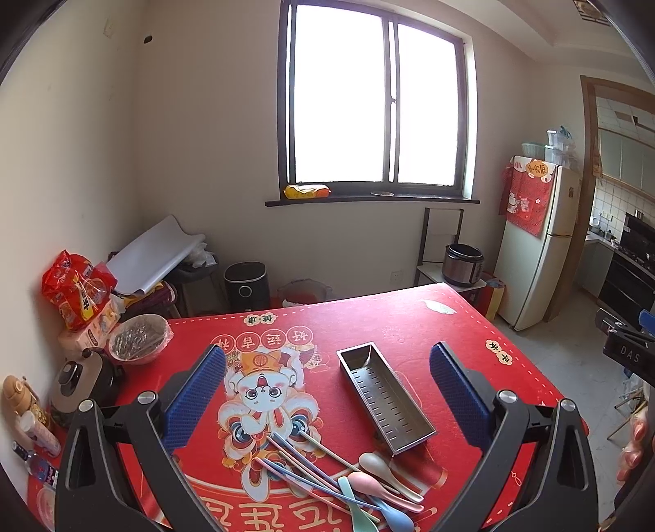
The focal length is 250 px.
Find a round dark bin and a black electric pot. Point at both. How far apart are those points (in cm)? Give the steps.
Round dark bin: pixel (246, 279), depth ≈ 125.0 cm
Black electric pot: pixel (462, 261), depth ≈ 138.2 cm
Gap in the image plane ≈ 124.7 cm
Depth gap = 138.2 - 125.0 = 13.2 cm
Straight-line distance = √(gap in the image plane² + depth gap²) = √(124.7² + 13.2²) = 125.4 cm
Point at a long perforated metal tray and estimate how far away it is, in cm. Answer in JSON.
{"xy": [399, 418], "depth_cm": 44.2}
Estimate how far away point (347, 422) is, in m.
0.443
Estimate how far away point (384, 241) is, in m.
1.611
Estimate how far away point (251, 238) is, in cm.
138.5
